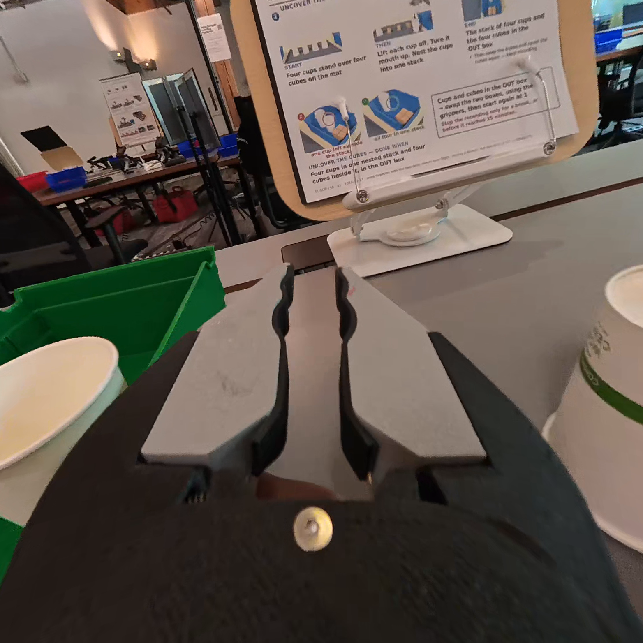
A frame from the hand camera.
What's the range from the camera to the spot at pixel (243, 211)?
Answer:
about 3322 millimetres
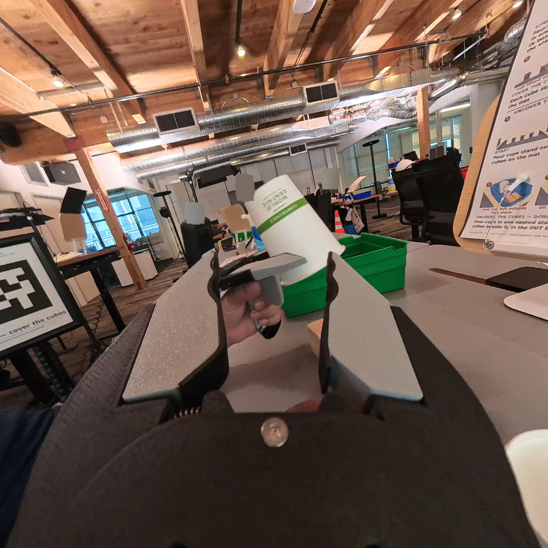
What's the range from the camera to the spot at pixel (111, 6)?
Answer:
about 2503 millimetres
